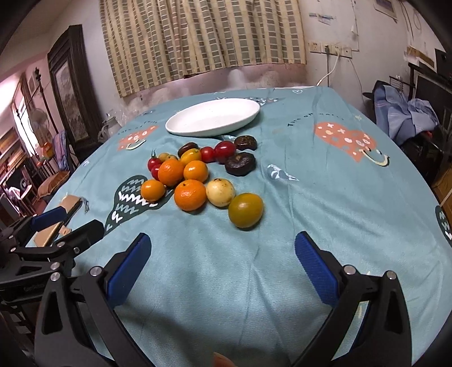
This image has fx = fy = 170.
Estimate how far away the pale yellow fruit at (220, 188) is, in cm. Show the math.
Real size ≈ 3.6 cm
Endpoints: (211, 203), (227, 180)
Size in the image = √((227 - 211)² + (203 - 180)²) = 28 px
Depth = focal length · real size / size in the image = 170 · 3.6 / 28 = 21.9 cm
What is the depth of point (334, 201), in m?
0.181
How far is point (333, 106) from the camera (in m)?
0.408
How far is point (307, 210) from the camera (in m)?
0.183
